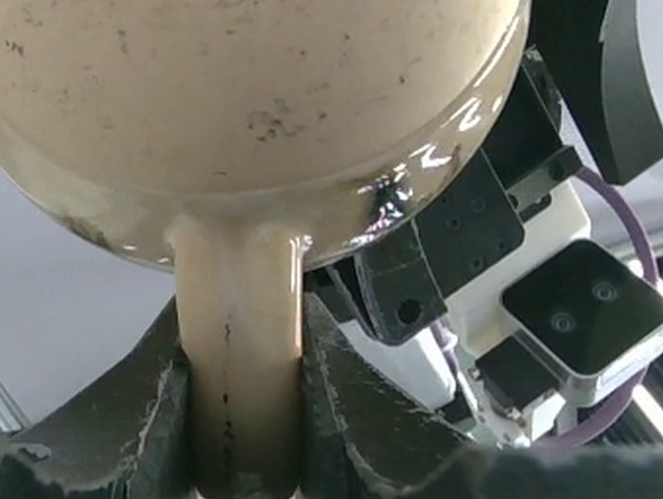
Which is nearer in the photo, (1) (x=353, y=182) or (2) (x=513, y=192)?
(1) (x=353, y=182)

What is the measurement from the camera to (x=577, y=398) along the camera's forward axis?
25.9 centimetres

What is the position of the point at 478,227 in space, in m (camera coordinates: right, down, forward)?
(0.045, -0.007, 0.244)

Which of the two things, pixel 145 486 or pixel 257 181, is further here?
pixel 257 181

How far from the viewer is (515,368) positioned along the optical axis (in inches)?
10.54

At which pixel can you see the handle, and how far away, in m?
(243, 341), 0.111 m

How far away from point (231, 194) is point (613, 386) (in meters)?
0.202

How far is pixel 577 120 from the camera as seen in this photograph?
0.794 feet

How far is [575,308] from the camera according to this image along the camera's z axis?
265 millimetres

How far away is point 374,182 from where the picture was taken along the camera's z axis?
108mm

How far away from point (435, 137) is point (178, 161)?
0.036 meters

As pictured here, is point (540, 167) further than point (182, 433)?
Yes

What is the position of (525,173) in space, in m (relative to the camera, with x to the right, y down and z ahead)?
(0.062, -0.025, 0.255)

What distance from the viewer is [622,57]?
224 millimetres

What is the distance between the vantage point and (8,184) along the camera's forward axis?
721 mm

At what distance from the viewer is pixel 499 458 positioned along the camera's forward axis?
0.036m

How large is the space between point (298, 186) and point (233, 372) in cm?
2.9

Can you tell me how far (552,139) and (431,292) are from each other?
0.074 m
